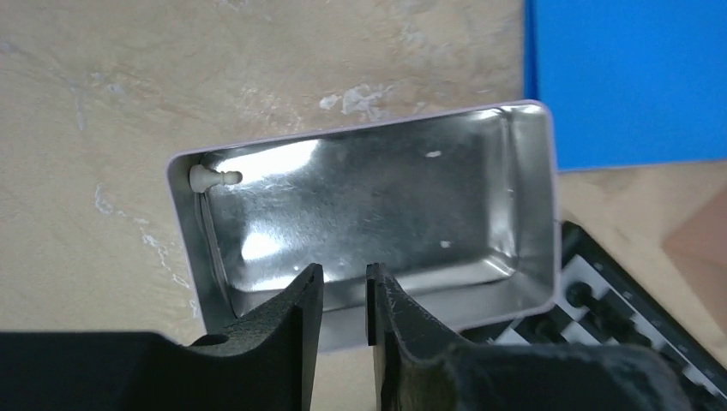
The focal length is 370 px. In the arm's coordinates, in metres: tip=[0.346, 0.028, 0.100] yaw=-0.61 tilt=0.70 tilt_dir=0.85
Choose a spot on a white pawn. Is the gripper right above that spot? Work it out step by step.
White pawn: at (205, 177)
Going straight down, the gripper lands at: (342, 230)
Gap right in the image ≈ -0.077 m
Gap up in the image ≈ 0.034 m
Image right, in the arm's axes = (cos(yaw), sin(yaw)) = (cos(-0.61), sin(-0.61)) = (0.820, -0.573)
Image up, in the arm's axes = (-sin(yaw), cos(yaw)) = (0.573, 0.820)
Move = gap right · image right + gap up · image up = -0.077 · (0.820, -0.573) + 0.034 · (0.573, 0.820) = (-0.044, 0.072) m
New position = tip + move = (0.346, 0.028) + (-0.044, 0.072) = (0.302, 0.100) m
Length of the move = √((-0.044)² + 0.072²) = 0.084 m
Lined up (within 0.02 m)? 0.084 ≥ 0.02, so no
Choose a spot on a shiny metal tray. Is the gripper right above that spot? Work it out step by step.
Shiny metal tray: at (420, 194)
Going straight down, the gripper lands at: (342, 230)
Gap right in the image ≈ 0.049 m
Gap up in the image ≈ 0.023 m
Image right, in the arm's axes = (cos(yaw), sin(yaw)) = (cos(-0.61), sin(-0.61)) = (0.820, -0.573)
Image up, in the arm's axes = (-sin(yaw), cos(yaw)) = (0.573, 0.820)
Move = gap right · image right + gap up · image up = 0.049 · (0.820, -0.573) + 0.023 · (0.573, 0.820) = (0.053, -0.009) m
New position = tip + move = (0.346, 0.028) + (0.053, -0.009) = (0.399, 0.019) m
Length of the move = √(0.053² + (-0.009)²) = 0.054 m
Lined up (within 0.02 m)? 0.054 ≥ 0.02, so no
